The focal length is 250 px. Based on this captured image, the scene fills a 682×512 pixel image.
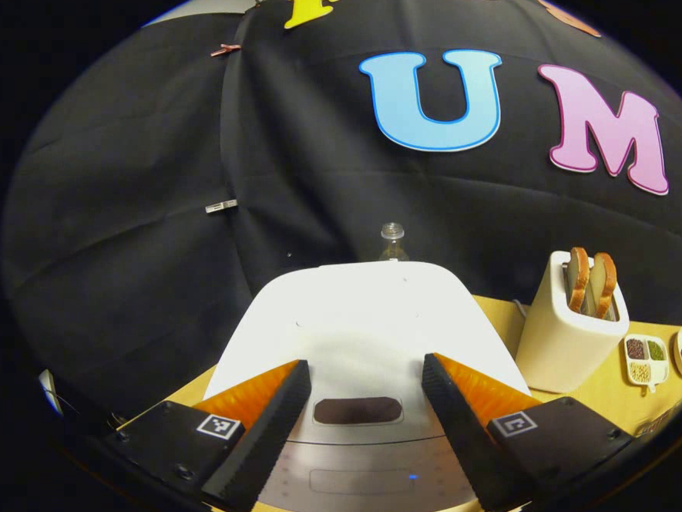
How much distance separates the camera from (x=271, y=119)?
599 millimetres

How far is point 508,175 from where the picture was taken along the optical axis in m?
0.403

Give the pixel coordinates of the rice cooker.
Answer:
(367,318)

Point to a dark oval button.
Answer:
(357, 410)

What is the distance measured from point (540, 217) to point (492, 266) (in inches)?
7.04

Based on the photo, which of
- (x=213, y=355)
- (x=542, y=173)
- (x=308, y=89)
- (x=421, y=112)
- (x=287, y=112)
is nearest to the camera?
(x=542, y=173)

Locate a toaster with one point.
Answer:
(572, 325)

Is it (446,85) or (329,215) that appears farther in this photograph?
(329,215)

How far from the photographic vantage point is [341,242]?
703 millimetres

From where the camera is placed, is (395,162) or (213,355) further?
(213,355)

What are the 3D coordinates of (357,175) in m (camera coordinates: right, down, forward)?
(0.039, -0.225, 0.577)

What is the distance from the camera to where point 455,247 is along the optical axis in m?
0.545

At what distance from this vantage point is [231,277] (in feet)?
2.685

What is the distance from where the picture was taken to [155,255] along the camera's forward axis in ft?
1.949

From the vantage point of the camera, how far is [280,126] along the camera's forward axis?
599 mm

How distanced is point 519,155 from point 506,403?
0.520 m

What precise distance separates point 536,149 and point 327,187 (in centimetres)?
52.0

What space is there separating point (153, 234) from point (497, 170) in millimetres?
908

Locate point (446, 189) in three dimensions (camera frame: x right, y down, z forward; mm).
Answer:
(233, -171, 495)

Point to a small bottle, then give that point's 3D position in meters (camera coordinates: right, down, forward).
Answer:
(393, 240), at (0.098, -0.032, 0.452)

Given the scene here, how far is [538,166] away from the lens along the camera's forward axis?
1.160ft
